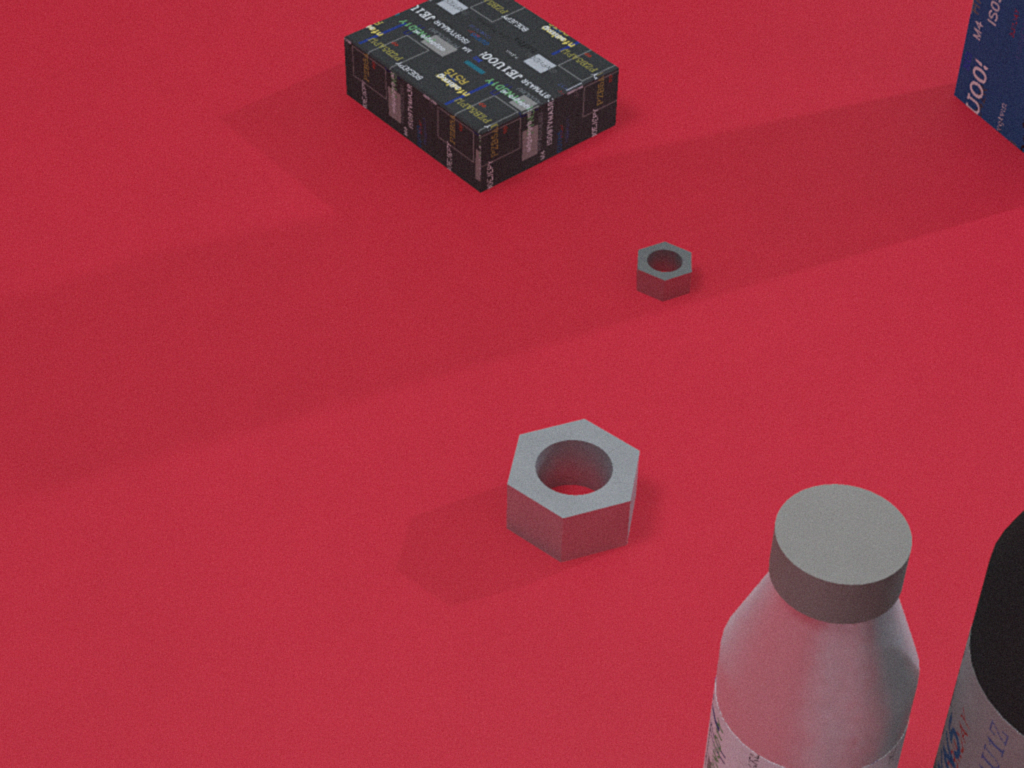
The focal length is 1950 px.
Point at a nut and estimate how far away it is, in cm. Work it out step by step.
Pixel: (565, 514)
Endpoints: (565, 560), (577, 421)
Size in pixels = √((577 - 565)² + (560 - 421)²) = 140 px
Real size ≈ 4.6 cm
Depth = focal length · real size / size in pixels = 1950 · 4.6 / 140 = 64.1 cm
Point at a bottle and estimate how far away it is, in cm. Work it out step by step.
Pixel: (820, 642)
Endpoints: (729, 620), (914, 645)
Size in pixels = √((914 - 729)² + (645 - 620)²) = 187 px
Real size ≈ 4.3 cm
Depth = focal length · real size / size in pixels = 1950 · 4.3 / 187 = 44.8 cm
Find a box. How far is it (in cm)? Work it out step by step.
Pixel: (481, 85)
Endpoints: (393, 15), (572, 146)
Size in pixels = √((572 - 393)² + (146 - 15)²) = 222 px
Real size ≈ 9.1 cm
Depth = focal length · real size / size in pixels = 1950 · 9.1 / 222 = 79.9 cm
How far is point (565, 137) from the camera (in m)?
0.760
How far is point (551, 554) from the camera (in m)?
0.608
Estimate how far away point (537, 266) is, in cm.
71.3
